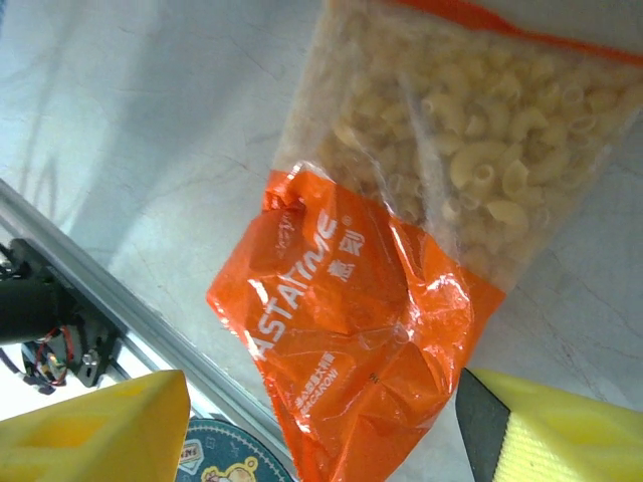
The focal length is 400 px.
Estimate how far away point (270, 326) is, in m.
0.241
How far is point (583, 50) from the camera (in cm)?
17.1
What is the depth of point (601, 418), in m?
0.067
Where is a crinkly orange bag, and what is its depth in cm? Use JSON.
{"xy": [443, 143], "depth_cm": 17.6}
